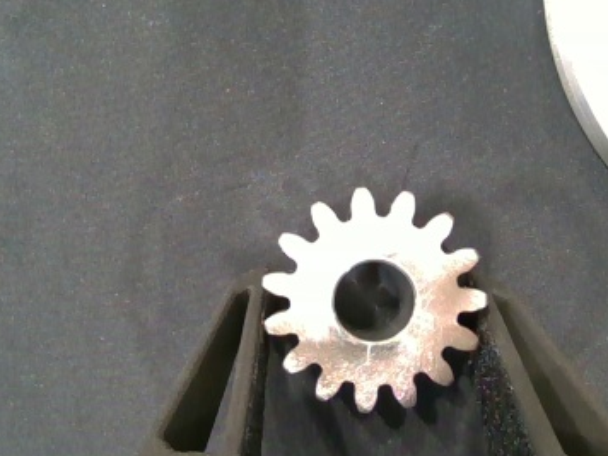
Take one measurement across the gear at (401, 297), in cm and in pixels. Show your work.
Real size ~ 3.8 cm
Endpoints: (291, 302), (484, 294)
Size in pixels = sqrt((484 - 291)**2 + (302 - 294)**2) = 193 px
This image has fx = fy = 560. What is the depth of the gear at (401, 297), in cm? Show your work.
Distance from the camera = focal length * real size / size in pixels = 560 * 3.8 / 193 = 11.0 cm
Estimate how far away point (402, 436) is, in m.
0.13
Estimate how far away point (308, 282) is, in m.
0.11
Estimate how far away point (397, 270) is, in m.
0.12
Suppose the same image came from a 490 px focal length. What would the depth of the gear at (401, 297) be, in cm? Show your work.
Distance from the camera = focal length * real size / size in pixels = 490 * 3.8 / 193 = 9.6 cm
